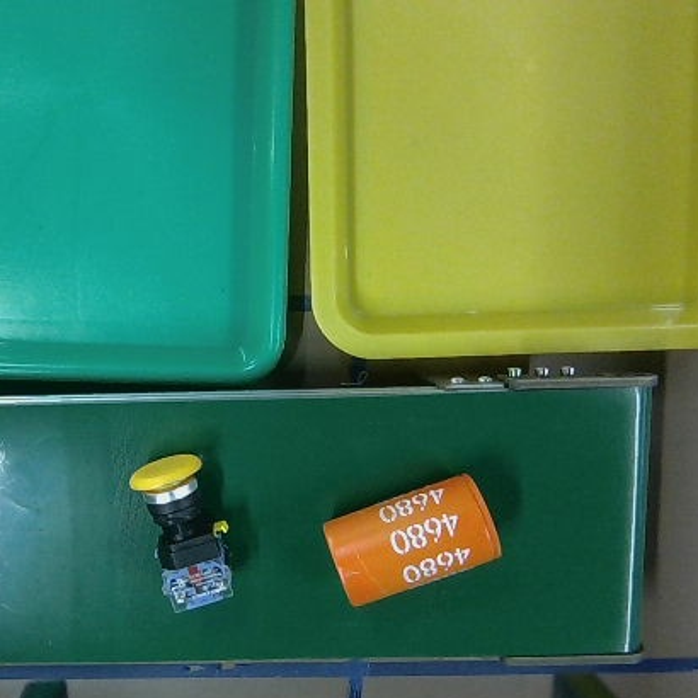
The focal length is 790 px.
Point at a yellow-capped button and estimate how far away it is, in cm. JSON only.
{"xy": [165, 472], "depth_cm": 41.9}
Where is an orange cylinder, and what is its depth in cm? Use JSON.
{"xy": [426, 535], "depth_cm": 40.7}
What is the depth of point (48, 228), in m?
0.476
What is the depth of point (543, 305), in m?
0.480
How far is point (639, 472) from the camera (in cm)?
42.6
